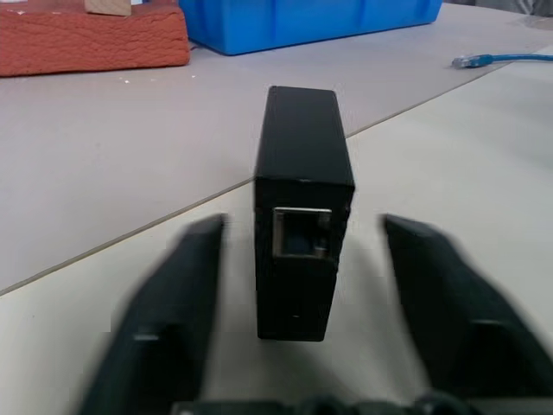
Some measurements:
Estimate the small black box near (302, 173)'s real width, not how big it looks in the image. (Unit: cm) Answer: 2.0cm
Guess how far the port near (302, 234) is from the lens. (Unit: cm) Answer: 7.9cm
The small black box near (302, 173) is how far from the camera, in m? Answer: 0.071m
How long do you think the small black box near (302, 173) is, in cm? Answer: 7.5cm
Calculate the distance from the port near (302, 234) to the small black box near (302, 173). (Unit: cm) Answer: 1.6cm
